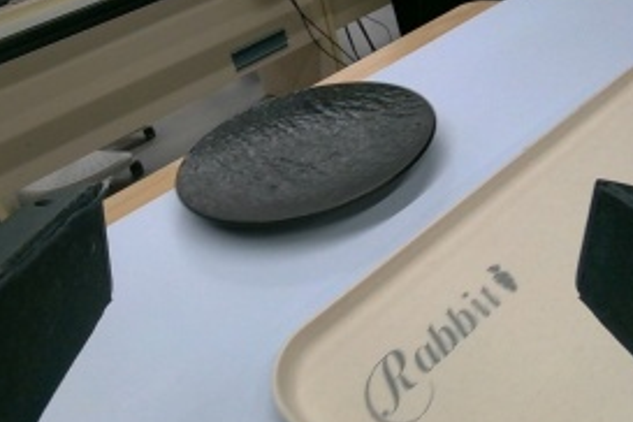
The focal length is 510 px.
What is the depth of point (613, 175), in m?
0.293
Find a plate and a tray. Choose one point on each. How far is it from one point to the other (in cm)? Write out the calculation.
Plate: pixel (325, 142), depth ≈ 41.8 cm
Tray: pixel (460, 355), depth ≈ 22.1 cm
Gap in the image plane ≈ 11.4 cm
Depth gap = 41.8 - 22.1 = 19.7 cm
Straight-line distance = sqrt(gap in the image plane^2 + depth gap^2) = sqrt(11.4^2 + 19.7^2) = 22.8 cm
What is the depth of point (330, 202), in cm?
32.7
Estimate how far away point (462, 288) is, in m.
0.253
